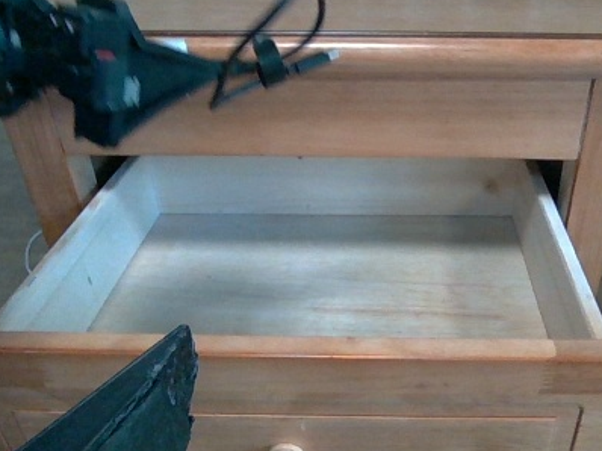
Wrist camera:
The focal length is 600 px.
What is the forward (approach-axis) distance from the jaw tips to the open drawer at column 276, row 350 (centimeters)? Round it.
13

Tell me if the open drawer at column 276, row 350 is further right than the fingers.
No.

